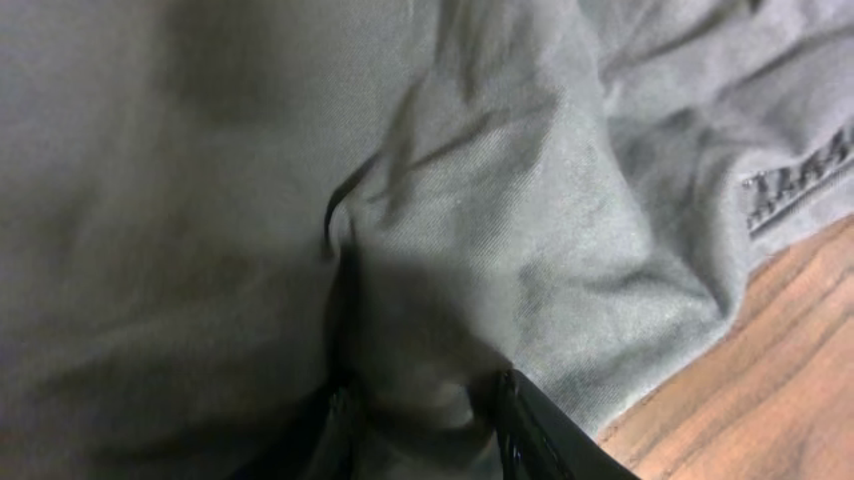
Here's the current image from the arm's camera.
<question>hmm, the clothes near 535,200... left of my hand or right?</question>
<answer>right</answer>
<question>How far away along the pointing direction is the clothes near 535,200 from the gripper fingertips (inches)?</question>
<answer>1.1</answer>
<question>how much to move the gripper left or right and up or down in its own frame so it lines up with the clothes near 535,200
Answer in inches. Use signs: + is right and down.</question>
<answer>(1.0, -1.4)</answer>
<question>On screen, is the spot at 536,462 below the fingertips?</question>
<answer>yes</answer>
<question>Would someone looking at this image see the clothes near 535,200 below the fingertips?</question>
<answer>no</answer>
